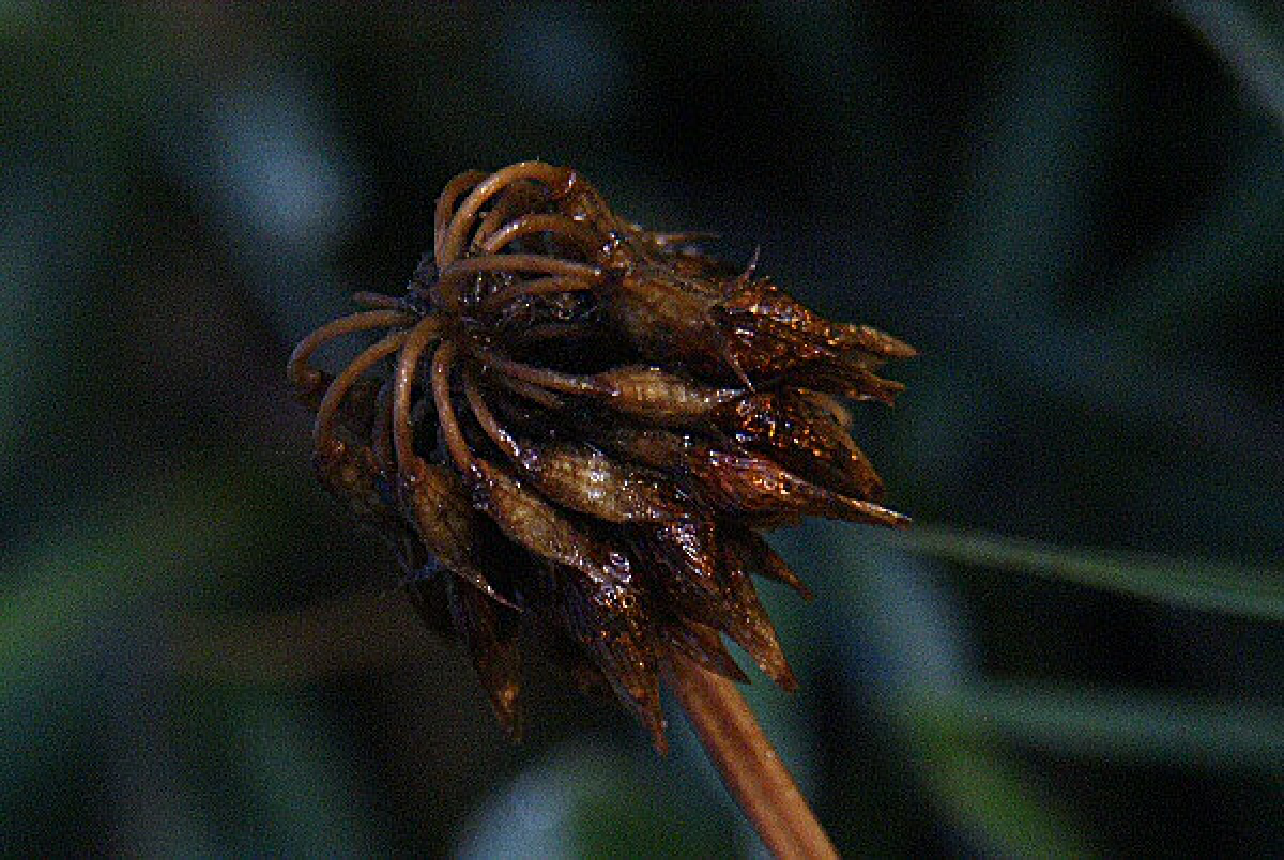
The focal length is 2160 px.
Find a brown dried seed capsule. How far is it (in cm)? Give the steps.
Pixel: (591, 437)
Opposite edges: (317, 330), (904, 523)
Span in the image = √((904 - 317)² + (523 - 330)²) = 618 px
True span ≈ 1.7 cm
Depth = focal length · true span / span in the image = 2160 · 1.7 / 618 = 5.9 cm
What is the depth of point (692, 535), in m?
0.059
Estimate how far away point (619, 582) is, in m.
0.059
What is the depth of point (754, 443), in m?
0.060
